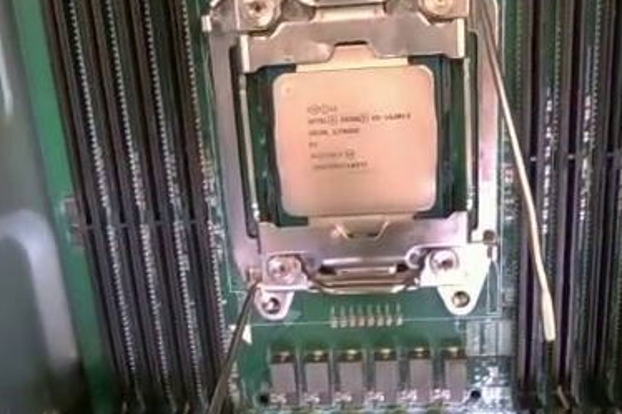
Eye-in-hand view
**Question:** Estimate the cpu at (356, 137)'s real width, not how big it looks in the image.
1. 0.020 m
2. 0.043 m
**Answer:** 2

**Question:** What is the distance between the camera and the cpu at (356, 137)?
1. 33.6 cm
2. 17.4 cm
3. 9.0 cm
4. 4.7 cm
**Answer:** 2

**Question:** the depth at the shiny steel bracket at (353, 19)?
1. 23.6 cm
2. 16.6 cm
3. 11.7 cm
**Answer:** 2

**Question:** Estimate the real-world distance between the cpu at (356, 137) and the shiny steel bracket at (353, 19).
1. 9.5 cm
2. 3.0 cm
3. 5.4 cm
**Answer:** 2

